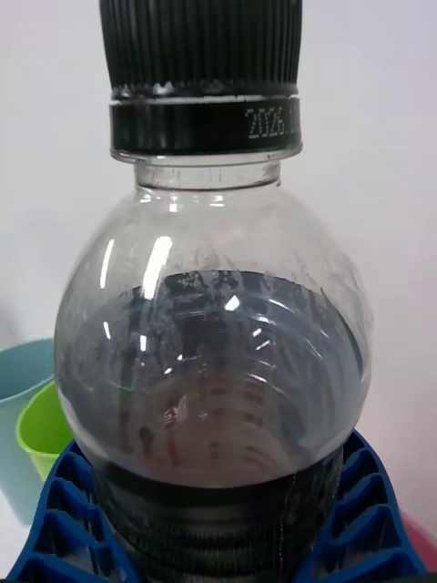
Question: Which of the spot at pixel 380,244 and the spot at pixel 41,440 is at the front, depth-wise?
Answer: the spot at pixel 380,244

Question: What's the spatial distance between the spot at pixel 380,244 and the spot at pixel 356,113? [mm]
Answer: approximately 119 millimeters

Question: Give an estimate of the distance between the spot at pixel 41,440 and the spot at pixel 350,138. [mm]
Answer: approximately 443 millimeters

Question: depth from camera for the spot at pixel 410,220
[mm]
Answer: approximately 318 millimeters

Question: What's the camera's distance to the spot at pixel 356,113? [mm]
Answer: approximately 307 millimeters

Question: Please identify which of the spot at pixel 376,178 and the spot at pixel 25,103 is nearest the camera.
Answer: the spot at pixel 376,178

